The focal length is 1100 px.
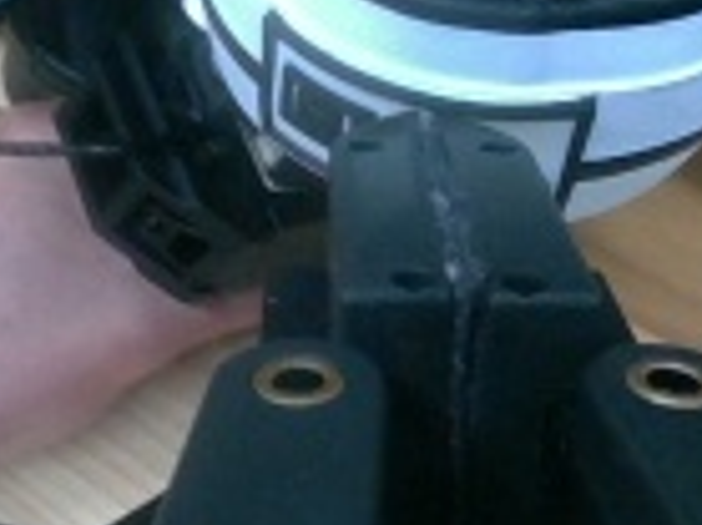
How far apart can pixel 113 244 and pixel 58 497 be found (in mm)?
94

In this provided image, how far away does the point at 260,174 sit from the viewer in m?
0.251

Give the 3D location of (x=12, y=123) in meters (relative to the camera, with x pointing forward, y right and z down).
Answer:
(0.272, -0.085, -0.035)

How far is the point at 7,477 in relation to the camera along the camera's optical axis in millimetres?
316

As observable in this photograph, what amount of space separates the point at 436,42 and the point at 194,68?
0.119 meters

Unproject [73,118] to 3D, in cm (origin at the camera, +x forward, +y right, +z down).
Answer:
(26.0, -6.7, -3.5)

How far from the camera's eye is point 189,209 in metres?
0.245

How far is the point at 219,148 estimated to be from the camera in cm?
24.9

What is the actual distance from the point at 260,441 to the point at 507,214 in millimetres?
33

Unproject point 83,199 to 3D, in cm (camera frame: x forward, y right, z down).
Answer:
(25.5, -6.3, -1.5)

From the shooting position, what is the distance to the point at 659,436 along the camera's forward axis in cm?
6.9

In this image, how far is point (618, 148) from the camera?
0.149m

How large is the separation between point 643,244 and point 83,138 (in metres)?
0.186

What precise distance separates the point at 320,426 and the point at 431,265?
19 millimetres

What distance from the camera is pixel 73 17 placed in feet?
0.957

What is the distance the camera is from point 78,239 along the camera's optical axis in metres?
0.271

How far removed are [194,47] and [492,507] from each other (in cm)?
18.2

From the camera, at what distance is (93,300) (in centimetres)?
27.4
